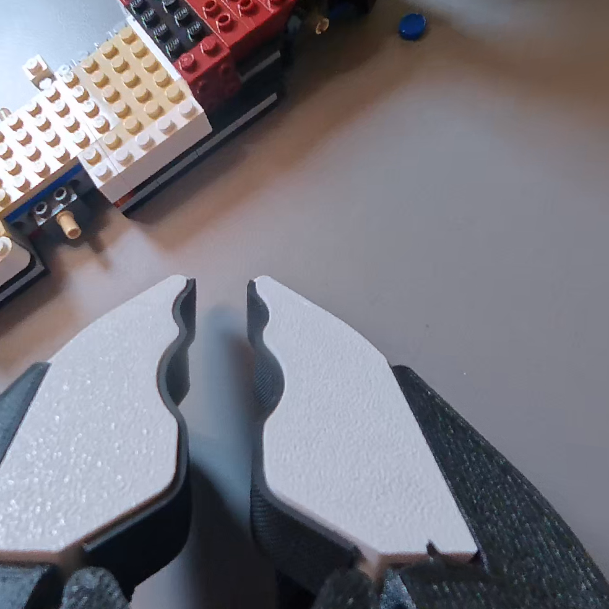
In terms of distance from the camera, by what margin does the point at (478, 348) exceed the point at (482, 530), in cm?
7
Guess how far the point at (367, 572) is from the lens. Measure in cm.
6
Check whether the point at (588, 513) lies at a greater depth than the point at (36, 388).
yes
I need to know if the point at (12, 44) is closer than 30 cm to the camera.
yes
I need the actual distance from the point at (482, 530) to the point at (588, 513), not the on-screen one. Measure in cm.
7
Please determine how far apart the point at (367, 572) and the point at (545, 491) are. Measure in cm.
8
